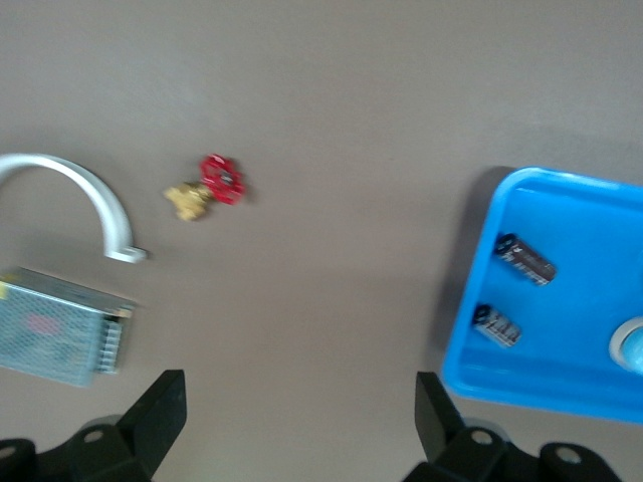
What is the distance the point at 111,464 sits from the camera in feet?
0.290

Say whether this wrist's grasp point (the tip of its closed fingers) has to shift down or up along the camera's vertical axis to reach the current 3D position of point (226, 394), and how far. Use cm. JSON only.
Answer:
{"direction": "down", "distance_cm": 11.9}

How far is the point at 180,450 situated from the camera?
0.491 metres

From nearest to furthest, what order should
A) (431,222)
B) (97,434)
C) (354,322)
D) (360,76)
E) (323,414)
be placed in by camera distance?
(97,434) < (360,76) < (431,222) < (354,322) < (323,414)

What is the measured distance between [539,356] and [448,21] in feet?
1.268

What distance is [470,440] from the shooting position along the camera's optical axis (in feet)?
0.338

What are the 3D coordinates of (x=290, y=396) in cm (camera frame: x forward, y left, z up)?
(47.4, 4.1, -18.4)

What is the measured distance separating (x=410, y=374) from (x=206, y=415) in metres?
0.256

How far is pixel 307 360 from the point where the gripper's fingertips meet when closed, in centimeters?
30.8

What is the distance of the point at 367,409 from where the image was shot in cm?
48.0

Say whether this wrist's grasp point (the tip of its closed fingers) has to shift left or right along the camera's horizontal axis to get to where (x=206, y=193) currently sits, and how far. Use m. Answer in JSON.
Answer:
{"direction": "left", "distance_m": 0.107}

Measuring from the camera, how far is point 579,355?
46.3 cm

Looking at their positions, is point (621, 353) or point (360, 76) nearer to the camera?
point (360, 76)

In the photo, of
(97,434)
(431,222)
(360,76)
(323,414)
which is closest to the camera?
(97,434)

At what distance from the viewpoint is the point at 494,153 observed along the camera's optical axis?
404 mm

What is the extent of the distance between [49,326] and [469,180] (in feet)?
1.554

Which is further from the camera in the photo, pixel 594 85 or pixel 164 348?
pixel 164 348

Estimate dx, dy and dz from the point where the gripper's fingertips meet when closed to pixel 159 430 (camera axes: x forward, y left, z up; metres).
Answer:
(-0.037, 0.044, 0.001)

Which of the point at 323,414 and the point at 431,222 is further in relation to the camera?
the point at 323,414

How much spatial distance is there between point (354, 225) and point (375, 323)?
0.120 metres

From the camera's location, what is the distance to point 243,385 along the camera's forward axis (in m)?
0.469

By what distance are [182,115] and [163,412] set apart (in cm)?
33.2

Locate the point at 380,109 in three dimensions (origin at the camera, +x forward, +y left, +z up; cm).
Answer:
(39.1, -5.6, 13.6)

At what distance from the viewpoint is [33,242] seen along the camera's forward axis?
16.56 inches

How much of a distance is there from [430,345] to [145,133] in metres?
0.392

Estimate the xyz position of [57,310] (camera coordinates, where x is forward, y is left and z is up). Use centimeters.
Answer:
(40.4, 28.0, -6.9)

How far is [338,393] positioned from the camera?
474 mm
